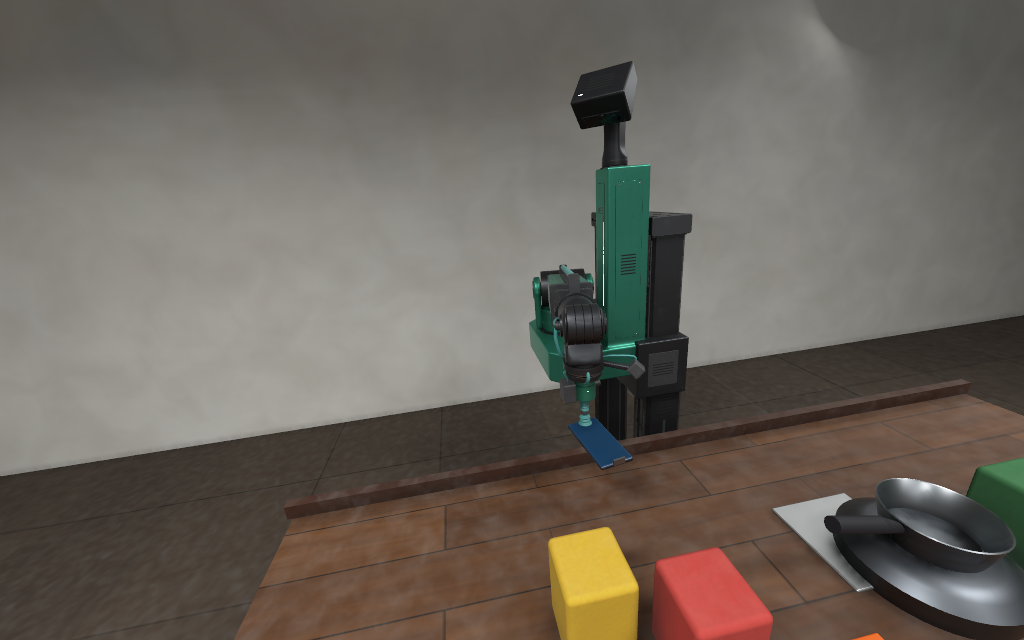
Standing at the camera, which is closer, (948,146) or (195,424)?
(195,424)

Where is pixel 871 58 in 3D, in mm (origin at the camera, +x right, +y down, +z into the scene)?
(2280, -1659, 2355)

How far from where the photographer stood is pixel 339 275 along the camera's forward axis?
2.24m

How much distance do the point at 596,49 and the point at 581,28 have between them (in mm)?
132

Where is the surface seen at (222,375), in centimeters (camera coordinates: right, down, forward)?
(-179.7, 34.5, 230.6)

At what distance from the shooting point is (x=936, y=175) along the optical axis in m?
2.69

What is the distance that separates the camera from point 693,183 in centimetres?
241.6

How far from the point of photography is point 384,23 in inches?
74.83

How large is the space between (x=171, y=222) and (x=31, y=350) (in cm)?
111.4

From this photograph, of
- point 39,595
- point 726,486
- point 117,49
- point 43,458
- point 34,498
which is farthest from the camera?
point 43,458

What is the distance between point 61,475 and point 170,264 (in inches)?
58.61

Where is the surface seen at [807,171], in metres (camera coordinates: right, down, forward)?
(2.004, -1.007, 2.518)

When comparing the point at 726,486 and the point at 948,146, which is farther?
the point at 948,146

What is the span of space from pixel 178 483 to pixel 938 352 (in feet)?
16.79

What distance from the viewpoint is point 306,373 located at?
93.96 inches

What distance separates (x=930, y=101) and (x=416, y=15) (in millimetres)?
3372

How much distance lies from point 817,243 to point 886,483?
9.204 ft

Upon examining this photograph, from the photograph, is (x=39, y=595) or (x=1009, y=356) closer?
(x=39, y=595)

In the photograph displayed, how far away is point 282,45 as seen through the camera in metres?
1.86

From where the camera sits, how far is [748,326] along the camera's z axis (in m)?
2.82

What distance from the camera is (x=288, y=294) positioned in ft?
7.29

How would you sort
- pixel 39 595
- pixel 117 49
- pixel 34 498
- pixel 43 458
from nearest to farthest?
pixel 39 595 < pixel 117 49 < pixel 34 498 < pixel 43 458

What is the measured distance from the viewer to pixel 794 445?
2.661 ft
